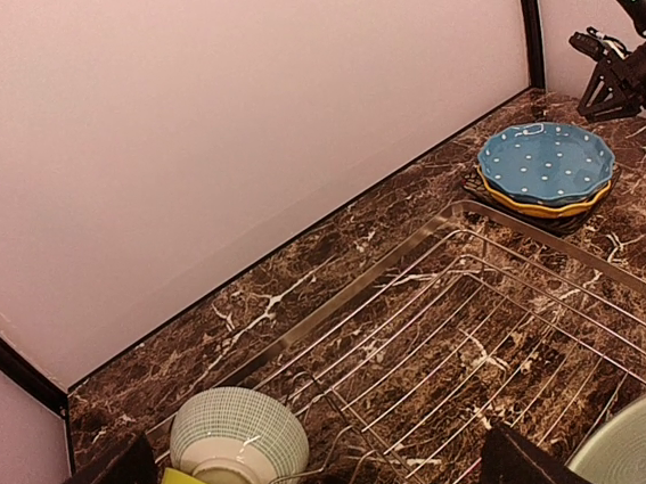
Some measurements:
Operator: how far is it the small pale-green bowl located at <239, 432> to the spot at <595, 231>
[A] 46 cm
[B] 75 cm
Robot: [A] 46 cm
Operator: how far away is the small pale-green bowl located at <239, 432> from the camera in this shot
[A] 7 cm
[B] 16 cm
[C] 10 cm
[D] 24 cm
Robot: [D] 24 cm
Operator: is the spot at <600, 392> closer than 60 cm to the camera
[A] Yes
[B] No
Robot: [A] Yes
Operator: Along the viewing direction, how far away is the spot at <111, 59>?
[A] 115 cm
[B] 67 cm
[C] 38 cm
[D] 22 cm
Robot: [C] 38 cm
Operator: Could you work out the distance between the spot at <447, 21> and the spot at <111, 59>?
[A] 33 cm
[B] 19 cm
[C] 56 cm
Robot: [C] 56 cm
